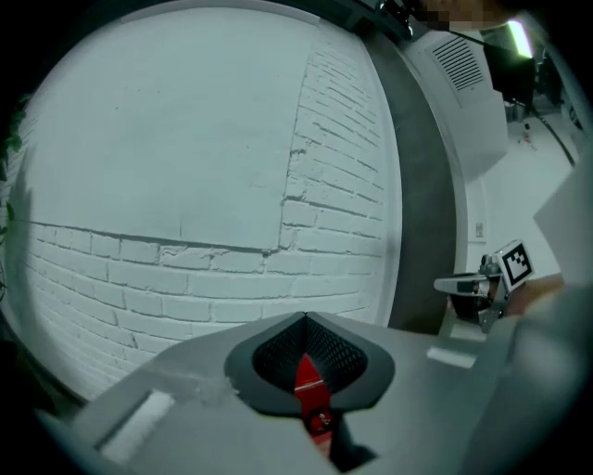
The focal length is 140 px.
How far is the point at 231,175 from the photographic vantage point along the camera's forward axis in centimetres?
27.3

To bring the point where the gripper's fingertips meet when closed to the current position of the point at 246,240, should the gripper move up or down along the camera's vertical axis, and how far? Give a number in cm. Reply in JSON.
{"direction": "up", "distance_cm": 5.1}

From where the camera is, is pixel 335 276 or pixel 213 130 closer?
pixel 213 130

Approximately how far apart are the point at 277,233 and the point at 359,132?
1.570ft

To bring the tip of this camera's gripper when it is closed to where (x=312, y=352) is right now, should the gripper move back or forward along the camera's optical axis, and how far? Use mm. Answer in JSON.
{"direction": "back", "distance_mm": 20}

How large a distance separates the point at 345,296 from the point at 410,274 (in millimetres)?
252

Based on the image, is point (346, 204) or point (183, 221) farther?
point (346, 204)

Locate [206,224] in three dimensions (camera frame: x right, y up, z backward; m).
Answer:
(-0.194, 0.031, -0.260)

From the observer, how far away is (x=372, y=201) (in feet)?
1.440

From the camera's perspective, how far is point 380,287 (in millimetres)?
466

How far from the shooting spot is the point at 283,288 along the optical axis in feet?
1.094

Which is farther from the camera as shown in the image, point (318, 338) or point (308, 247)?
point (308, 247)

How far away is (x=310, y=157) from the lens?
0.346 meters

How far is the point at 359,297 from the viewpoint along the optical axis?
0.435m

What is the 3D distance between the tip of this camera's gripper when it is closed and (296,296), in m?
0.256

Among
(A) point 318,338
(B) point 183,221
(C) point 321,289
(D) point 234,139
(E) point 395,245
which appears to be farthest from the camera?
(E) point 395,245

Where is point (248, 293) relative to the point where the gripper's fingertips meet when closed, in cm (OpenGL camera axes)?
(-12.5, -7.2, -19.2)

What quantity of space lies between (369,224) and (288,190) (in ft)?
0.943

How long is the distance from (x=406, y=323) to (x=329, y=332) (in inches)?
21.09

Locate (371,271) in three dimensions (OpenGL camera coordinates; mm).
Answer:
(248, -110, -448)

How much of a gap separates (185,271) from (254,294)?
0.531 ft

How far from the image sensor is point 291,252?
33.8 cm

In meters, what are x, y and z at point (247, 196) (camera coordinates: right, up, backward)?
(-0.113, 0.095, -0.290)

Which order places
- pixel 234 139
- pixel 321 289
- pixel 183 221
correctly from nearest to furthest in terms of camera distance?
pixel 183 221 → pixel 234 139 → pixel 321 289

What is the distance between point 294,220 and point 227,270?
0.192 meters

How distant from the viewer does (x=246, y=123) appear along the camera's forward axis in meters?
0.274

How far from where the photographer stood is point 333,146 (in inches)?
14.65
